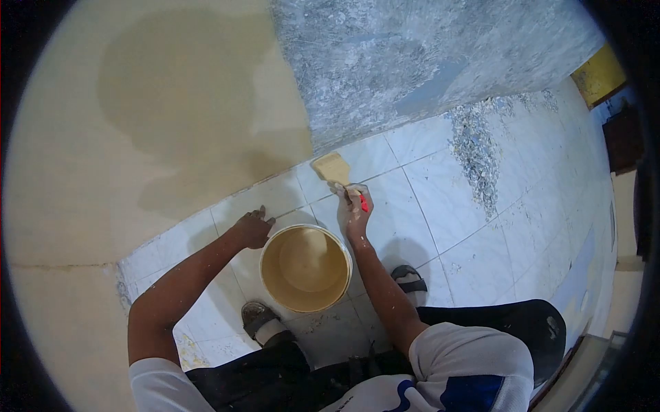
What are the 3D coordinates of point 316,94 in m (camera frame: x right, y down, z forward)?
(-0.019, -0.196, 0.329)

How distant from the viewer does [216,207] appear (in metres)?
0.604

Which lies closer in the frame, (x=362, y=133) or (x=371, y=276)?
(x=371, y=276)

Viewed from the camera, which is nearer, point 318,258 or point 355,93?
point 355,93

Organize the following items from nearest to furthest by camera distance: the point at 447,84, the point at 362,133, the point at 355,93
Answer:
1. the point at 355,93
2. the point at 447,84
3. the point at 362,133

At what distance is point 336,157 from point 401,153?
0.208m

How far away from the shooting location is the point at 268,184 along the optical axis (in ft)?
2.010

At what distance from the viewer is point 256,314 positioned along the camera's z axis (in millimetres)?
546

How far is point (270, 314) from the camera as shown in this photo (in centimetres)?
55.0

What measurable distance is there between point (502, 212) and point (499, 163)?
186 mm

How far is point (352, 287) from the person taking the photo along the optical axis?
56.9 cm

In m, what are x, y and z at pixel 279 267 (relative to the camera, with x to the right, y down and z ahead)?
(-0.126, 0.159, 0.536)

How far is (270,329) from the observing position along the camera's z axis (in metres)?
0.538

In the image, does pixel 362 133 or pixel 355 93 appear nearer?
pixel 355 93

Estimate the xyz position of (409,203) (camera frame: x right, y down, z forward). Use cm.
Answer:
(24.3, -1.3, 59.6)

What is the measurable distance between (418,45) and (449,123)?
0.458m

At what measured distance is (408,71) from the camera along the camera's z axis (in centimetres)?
33.3

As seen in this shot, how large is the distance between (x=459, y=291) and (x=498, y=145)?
581 mm

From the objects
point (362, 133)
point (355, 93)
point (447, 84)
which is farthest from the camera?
point (362, 133)

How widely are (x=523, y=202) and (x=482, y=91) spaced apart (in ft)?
1.524

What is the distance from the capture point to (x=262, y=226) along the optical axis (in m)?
0.491

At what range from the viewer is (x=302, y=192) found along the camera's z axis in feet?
1.994

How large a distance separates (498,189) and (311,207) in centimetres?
68.0
